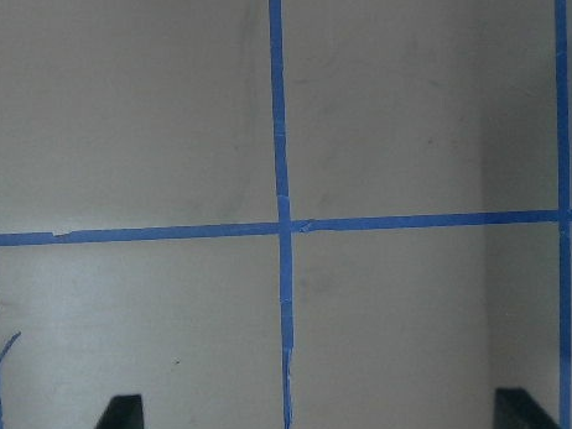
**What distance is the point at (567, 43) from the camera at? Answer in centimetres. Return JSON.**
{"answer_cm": 47.9}

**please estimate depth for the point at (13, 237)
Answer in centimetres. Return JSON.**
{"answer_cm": 47.1}

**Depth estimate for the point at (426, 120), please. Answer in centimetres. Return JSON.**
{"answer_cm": 47.9}

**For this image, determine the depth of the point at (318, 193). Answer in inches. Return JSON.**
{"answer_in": 18.9}

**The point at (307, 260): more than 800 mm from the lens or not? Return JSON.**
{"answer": false}

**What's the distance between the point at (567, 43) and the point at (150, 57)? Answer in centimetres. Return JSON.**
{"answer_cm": 34.5}

